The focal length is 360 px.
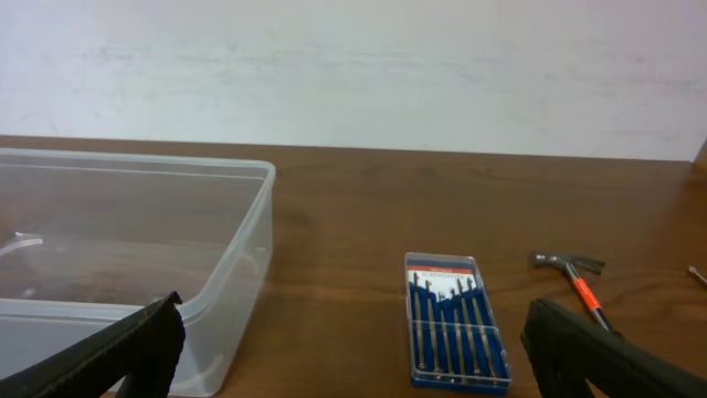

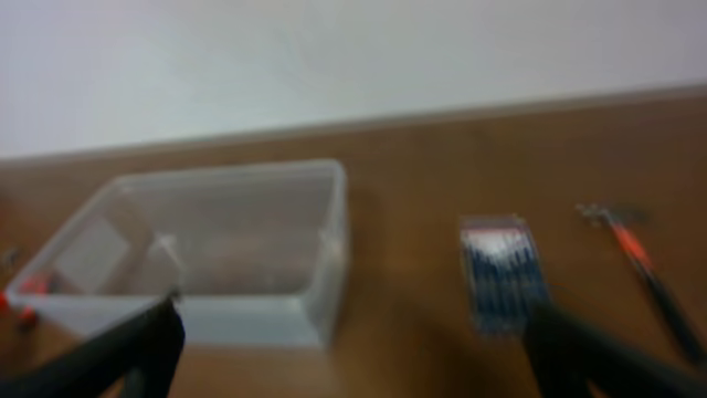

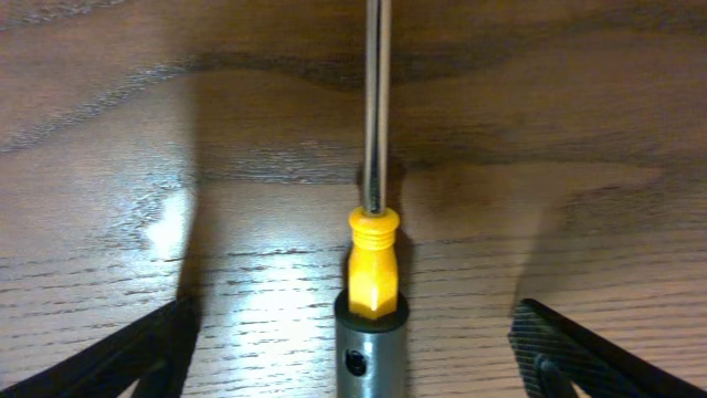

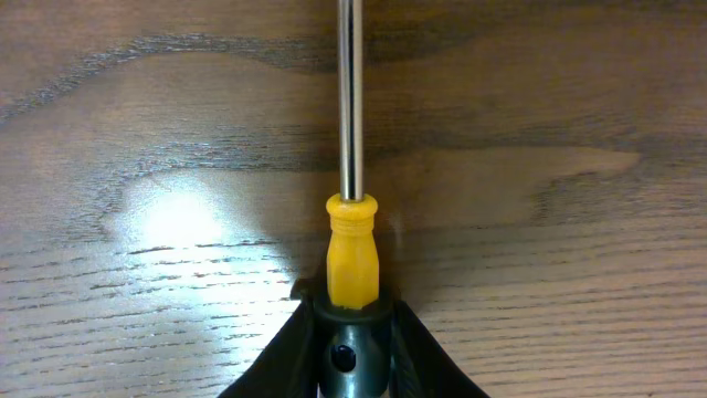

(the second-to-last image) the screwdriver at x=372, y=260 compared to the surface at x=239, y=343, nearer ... screwdriver at x=372, y=260
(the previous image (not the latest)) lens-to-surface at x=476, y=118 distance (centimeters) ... 7.7
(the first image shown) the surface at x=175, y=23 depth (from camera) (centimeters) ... 53.5
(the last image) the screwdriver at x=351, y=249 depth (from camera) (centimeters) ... 7.7
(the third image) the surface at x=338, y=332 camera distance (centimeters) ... 8.4
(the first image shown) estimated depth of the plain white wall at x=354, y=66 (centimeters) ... 55.7
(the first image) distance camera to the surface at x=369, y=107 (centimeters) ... 58.7
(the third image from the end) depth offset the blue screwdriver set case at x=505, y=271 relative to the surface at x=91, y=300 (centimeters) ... 4.8
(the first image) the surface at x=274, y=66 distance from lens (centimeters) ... 56.1
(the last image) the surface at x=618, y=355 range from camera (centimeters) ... 10.6
